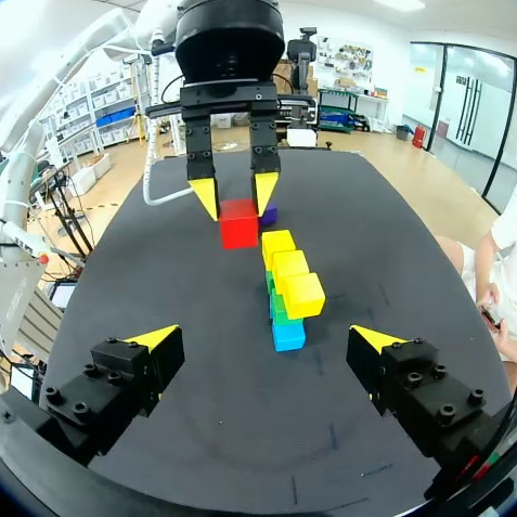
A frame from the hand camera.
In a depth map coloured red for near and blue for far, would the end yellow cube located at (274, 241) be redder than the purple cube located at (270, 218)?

Yes.

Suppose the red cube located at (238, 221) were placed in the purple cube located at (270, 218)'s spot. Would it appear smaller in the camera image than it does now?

Yes.

